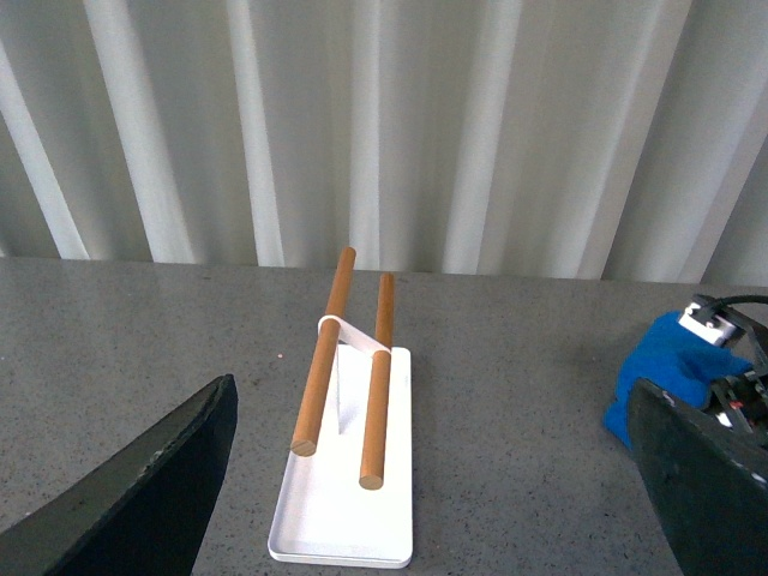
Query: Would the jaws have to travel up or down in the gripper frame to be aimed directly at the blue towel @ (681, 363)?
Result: down
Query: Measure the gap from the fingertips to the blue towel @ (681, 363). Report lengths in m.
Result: 0.374
